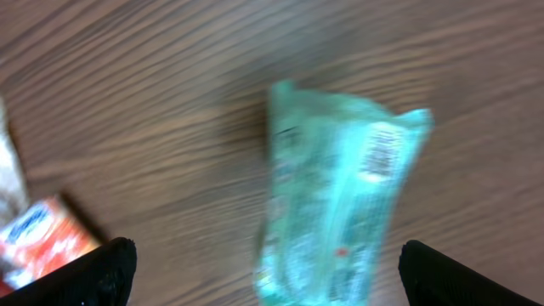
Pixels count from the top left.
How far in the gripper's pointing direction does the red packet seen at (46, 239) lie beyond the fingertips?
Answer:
About 0.107 m, forward only.
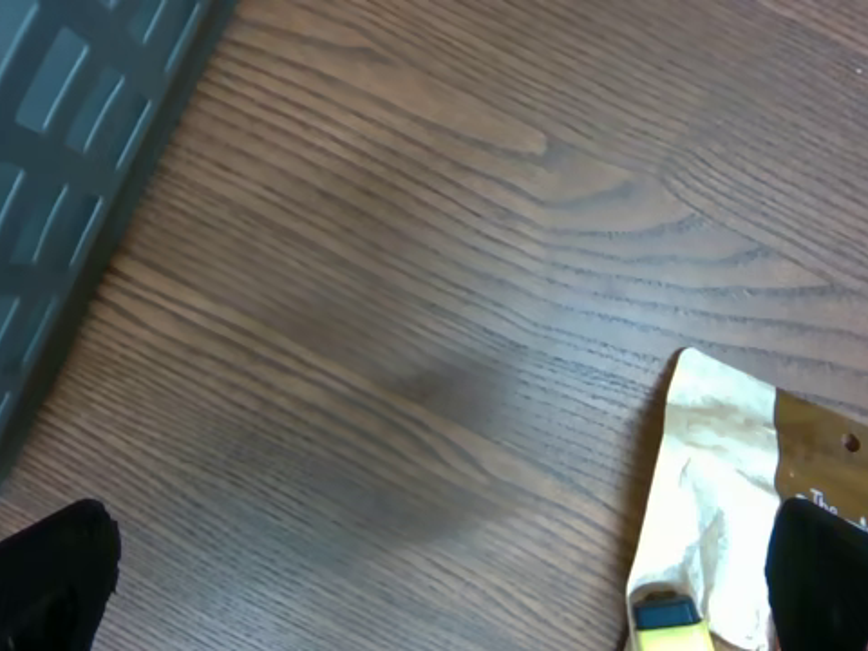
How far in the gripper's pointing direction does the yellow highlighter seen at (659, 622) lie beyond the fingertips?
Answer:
About 0.072 m, forward only.
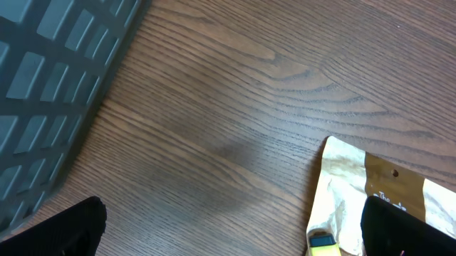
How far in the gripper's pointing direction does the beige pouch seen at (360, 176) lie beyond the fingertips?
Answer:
About 0.112 m, forward only.
